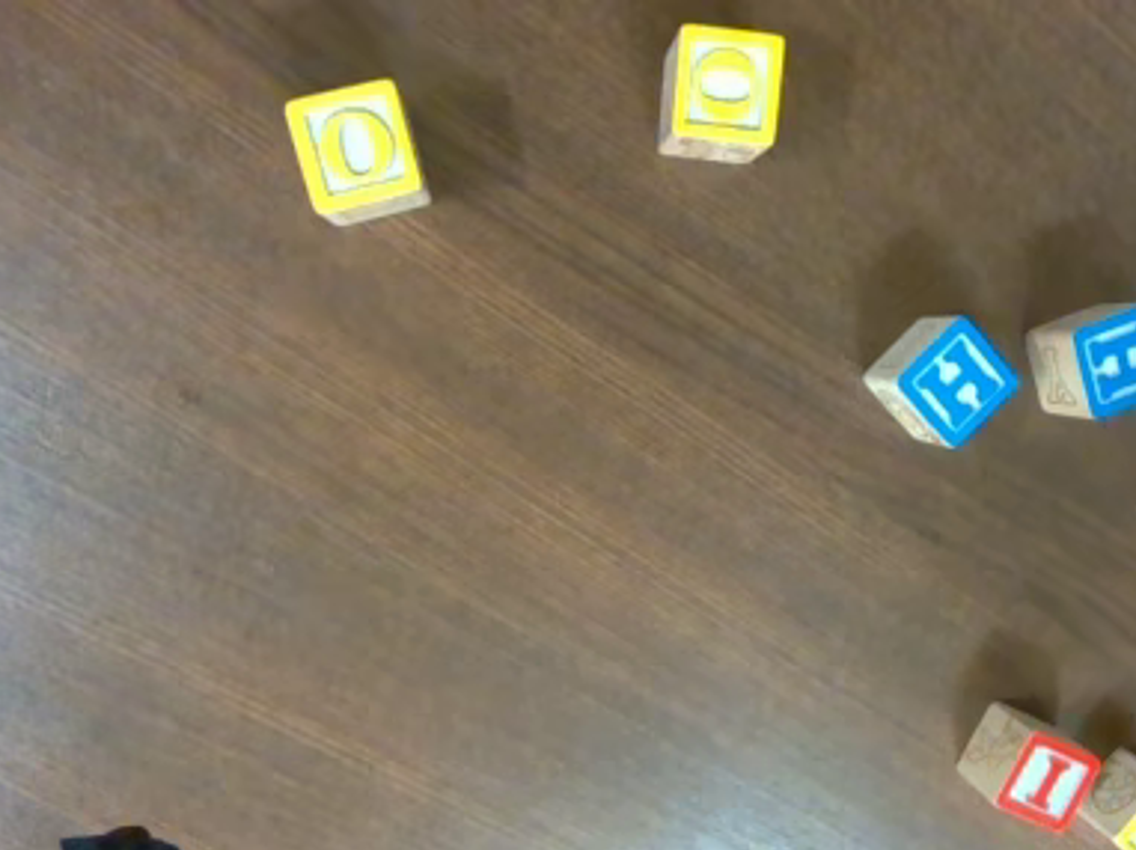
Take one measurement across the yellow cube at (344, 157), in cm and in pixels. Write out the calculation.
True size ≈ 3.1 cm
Edges: (301, 170), (409, 138)
Apparent size = √((409 - 301)² + (170 - 138)²) = 113 px
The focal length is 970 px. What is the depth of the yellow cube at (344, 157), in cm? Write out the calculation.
Depth = focal length · true size / apparent size = 970 · 3.1 / 113 = 26.6 cm
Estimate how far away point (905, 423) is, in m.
0.325
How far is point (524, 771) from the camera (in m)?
0.337
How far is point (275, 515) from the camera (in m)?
0.309
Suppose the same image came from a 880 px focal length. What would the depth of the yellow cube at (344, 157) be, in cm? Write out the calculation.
Depth = focal length · true size / apparent size = 880 · 3.1 / 113 = 24.1 cm
